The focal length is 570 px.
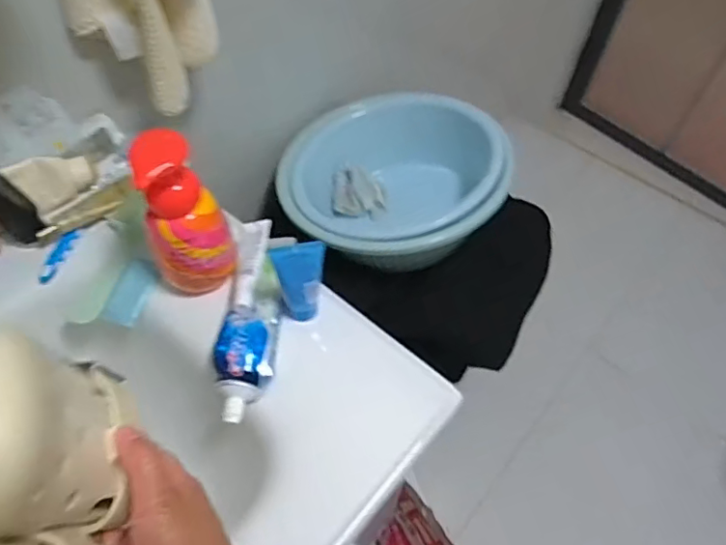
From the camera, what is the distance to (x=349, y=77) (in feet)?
4.19

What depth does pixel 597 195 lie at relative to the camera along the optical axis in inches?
68.40

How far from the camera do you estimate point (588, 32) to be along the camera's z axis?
4.996 feet

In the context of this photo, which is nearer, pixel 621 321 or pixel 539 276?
pixel 539 276

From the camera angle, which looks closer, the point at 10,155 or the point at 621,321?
the point at 10,155

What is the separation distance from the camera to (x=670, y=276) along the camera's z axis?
5.431 ft

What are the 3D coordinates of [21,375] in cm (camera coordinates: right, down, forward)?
(-16.0, 4.8, 26.5)

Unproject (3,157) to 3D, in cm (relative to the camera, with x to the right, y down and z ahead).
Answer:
(-36.1, -11.5, 56.7)

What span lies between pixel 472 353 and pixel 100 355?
21.88 inches

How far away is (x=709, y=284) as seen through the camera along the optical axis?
1594 millimetres

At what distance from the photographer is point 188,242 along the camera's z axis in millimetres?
477

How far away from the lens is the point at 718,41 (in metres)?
1.49

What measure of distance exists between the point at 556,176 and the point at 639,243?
30.9 centimetres

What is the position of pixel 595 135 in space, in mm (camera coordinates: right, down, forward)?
(672, -396, 1676)

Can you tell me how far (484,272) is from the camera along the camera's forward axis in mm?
908

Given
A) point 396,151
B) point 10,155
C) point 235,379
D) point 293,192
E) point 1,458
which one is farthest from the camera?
point 396,151

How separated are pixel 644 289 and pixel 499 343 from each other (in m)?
0.99

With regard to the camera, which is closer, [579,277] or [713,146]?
[713,146]

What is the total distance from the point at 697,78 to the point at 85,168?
1621 millimetres

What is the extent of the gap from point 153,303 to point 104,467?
24.3cm

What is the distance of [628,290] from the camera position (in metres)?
1.72

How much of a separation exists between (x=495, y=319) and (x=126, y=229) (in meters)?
0.58

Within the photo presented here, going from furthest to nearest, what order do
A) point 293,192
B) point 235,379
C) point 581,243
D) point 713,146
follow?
point 581,243, point 713,146, point 293,192, point 235,379
